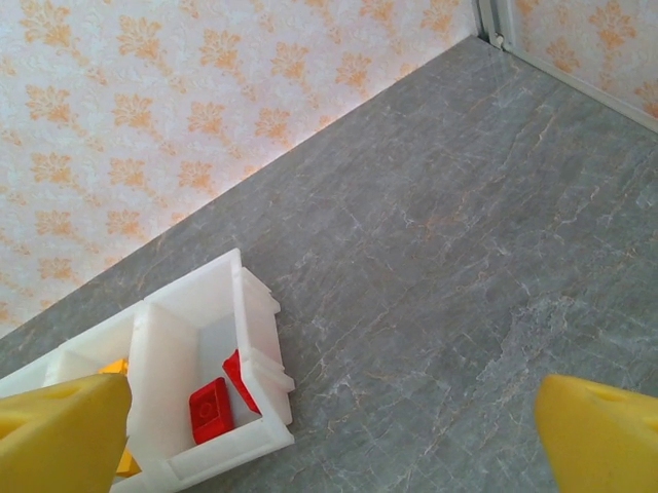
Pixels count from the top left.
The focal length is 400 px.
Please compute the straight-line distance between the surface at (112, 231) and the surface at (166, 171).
Looks like 141 mm.
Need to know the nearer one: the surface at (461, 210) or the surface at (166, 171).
The surface at (461, 210) is the nearer one.
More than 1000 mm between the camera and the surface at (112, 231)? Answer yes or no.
No.
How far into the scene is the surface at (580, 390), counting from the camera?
Around 80 mm.
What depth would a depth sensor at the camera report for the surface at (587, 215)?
343 mm, roughly.
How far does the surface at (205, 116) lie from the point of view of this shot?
Estimated at 565 mm.
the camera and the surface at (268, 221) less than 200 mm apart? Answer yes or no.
No.
